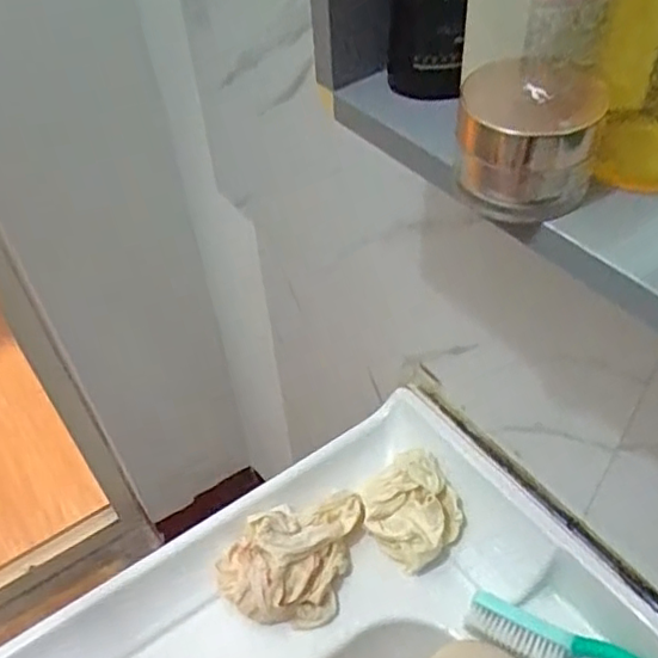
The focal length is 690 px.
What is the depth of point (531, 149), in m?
0.278
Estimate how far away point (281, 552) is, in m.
0.562
